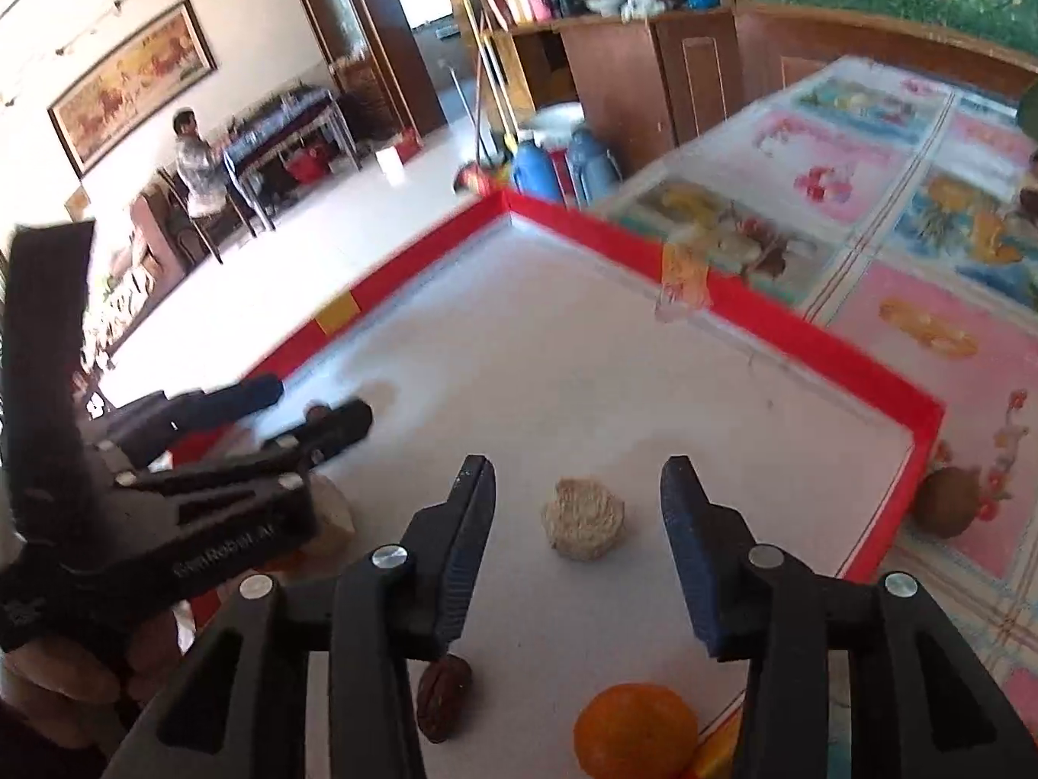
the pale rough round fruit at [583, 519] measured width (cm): 2.4
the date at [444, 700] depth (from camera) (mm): 104
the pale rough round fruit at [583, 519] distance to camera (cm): 13.1
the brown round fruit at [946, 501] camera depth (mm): 104
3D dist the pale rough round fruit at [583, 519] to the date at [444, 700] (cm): 7.1
